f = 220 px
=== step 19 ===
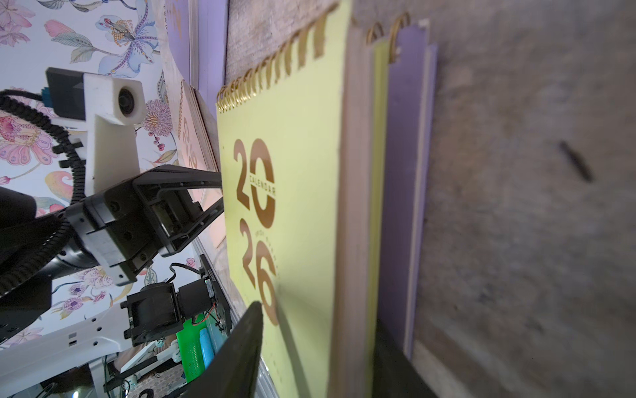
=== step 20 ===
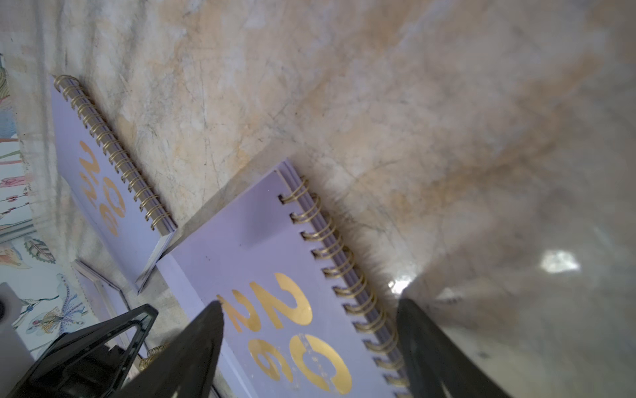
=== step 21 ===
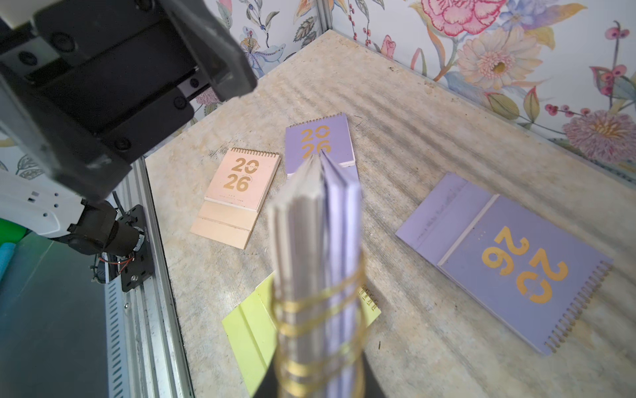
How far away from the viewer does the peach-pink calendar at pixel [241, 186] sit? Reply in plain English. The distance between the camera and the peach-pink calendar at pixel [241, 186] comes out to 0.512 m.
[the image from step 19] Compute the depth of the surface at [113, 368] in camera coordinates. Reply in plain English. The surface at [113, 368] has a depth from the camera of 0.655 m.
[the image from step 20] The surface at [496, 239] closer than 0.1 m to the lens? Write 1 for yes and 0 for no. 1
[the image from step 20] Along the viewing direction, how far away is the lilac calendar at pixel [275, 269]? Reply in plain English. The z-distance from the camera to the lilac calendar at pixel [275, 269] is 0.109 m.
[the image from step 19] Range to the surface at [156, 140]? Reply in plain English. The surface at [156, 140] is at a depth of 0.620 m.
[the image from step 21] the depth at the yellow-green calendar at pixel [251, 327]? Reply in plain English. The estimated depth of the yellow-green calendar at pixel [251, 327] from the camera is 0.358 m.
